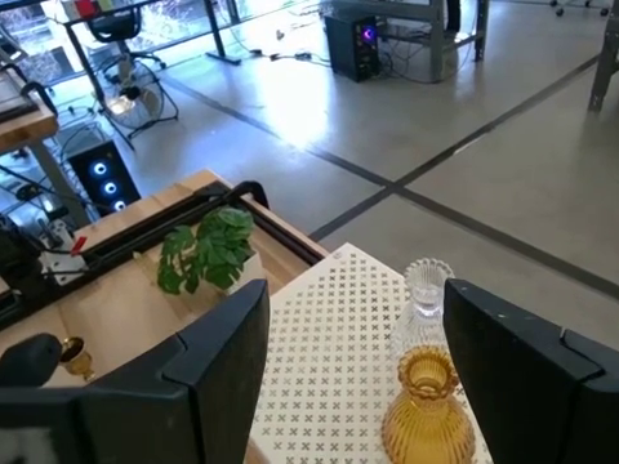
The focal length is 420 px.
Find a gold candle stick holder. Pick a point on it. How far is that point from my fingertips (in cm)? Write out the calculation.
Where the fingertips would meet: pixel (366, 300), depth ≈ 10.9 cm
Gold candle stick holder: pixel (76, 360), depth ≈ 41.1 cm
Ahead = object depth − fingertip depth = 41.1 − 10.9 = 30.2 cm
Right of the fingertips ≈ -25.7 cm
Down from the fingertips ≈ 11.2 cm
Straight-line distance = √(ahead² + right² + down²) = √(30.2² + (-25.7)² + 11.2²) = 41.2 cm
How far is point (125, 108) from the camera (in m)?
3.142
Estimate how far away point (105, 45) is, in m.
4.108
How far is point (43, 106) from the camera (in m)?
1.539
